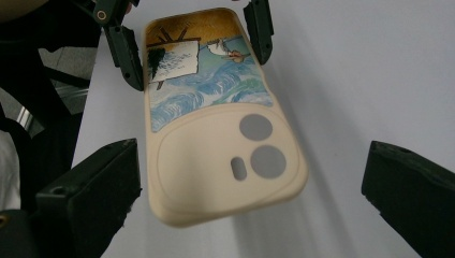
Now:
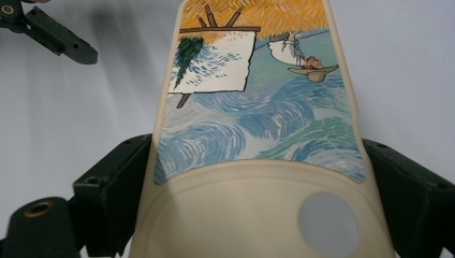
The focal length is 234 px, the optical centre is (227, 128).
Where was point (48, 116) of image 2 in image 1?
[127, 101]
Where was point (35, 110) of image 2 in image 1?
[118, 94]
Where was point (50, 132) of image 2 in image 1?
[125, 114]
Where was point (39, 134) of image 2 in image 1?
[116, 113]
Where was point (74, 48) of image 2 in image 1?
moved
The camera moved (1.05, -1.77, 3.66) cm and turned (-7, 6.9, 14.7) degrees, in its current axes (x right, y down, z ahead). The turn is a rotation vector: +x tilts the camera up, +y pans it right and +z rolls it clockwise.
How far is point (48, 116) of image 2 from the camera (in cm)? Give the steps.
In image 1: (127, 101)
Lens distortion: small
Without the rotation = (127, 101) rotated by (7, -6.9, -14.7) degrees = (82, 102)
Shift in x = 82 - 48 = 34 px
Pixels from centre = 82 - 227 = -145 px
Depth = (focal length × move right - pixels from centre × move ahead) / shift = (234 × 1.05 - (-145) × 3.66) / 34 = (245.7 - (-530.7)) / 34 = 776.4 / 34 = 22.8 cm
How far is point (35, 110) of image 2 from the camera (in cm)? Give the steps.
In image 1: (118, 94)
Lens distortion: small
Without the rotation = (118, 94) rotated by (7, -6.9, -14.7) degrees = (70, 97)
Shift in x = 70 - 35 = 35 px
Pixels from centre = 70 - 227 = -157 px
Depth = (focal length × move right - pixels from centre × move ahead) / shift = (234 × 1.05 - (-157) × 3.66) / 35 = (245.7 - (-574.62)) / 35 = 820.32 / 35 = 23.4 cm
